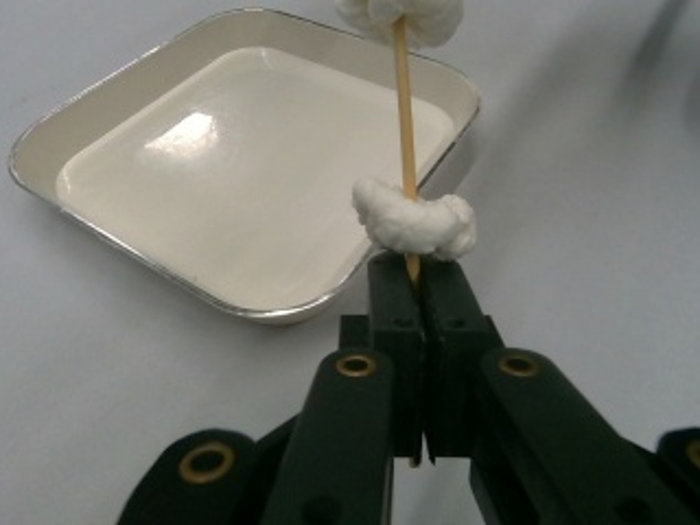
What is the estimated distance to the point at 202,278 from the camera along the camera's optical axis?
168 mm

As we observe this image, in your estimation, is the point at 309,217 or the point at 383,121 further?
the point at 383,121

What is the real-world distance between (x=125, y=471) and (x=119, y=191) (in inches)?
4.38

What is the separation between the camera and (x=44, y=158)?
0.638ft

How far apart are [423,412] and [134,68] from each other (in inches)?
8.42

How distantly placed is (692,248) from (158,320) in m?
0.19

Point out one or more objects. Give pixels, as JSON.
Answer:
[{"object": "thin wooden skewer", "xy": [403, 108]}]

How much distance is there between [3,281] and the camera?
17.1 centimetres

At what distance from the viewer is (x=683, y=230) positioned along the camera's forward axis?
0.585ft

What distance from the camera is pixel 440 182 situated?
0.20m

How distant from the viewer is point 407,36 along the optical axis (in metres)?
0.09

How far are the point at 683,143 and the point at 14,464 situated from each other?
277mm

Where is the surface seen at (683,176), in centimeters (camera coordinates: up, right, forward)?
(3.7, 14.1, 19.6)

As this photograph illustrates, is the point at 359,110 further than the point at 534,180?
Yes

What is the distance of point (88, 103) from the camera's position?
8.12 inches

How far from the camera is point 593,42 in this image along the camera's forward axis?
0.26 meters

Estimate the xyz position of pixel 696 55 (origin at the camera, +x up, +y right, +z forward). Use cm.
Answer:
(11.2, 18.7, 25.0)

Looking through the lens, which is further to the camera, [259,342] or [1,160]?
[1,160]
